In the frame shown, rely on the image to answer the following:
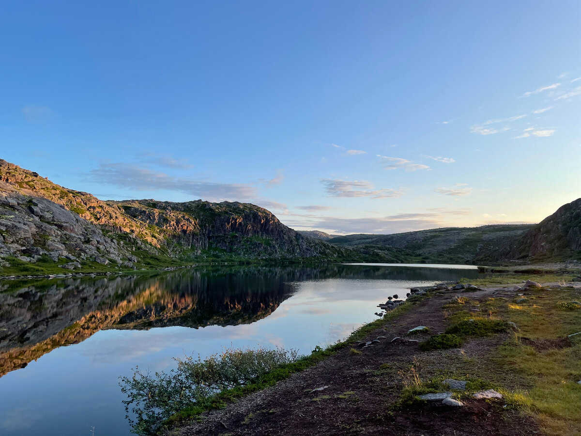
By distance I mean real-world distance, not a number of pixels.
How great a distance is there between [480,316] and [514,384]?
73.1 feet

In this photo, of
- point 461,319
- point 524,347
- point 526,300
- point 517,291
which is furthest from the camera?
point 517,291

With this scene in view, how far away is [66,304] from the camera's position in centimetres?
5806

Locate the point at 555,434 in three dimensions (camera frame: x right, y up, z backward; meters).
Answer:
(9.50, -7.78, -10.45)

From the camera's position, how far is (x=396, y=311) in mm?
51375

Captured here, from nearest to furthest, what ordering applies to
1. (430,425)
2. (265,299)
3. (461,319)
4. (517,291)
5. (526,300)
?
(430,425) < (461,319) < (526,300) < (517,291) < (265,299)

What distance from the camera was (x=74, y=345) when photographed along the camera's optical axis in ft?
121

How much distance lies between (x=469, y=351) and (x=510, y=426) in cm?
1343

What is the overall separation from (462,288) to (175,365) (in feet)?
216

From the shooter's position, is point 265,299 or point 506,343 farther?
point 265,299

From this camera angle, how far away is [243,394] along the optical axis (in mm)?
21922

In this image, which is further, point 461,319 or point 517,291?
point 517,291

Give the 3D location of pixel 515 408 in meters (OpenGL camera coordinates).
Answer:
(9.69, -8.17, -12.52)

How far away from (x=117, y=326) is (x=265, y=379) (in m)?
35.4

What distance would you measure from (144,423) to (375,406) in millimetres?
14418

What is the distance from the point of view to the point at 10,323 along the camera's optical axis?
4209 cm

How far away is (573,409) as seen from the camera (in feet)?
39.5

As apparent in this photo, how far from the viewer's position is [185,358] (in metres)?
32.6

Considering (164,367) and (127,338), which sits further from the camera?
(127,338)

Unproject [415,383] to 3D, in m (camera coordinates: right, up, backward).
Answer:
(7.13, -9.42, -16.59)

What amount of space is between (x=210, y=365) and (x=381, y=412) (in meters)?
17.3

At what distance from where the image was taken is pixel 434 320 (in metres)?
39.0

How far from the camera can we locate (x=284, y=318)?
55.4 m
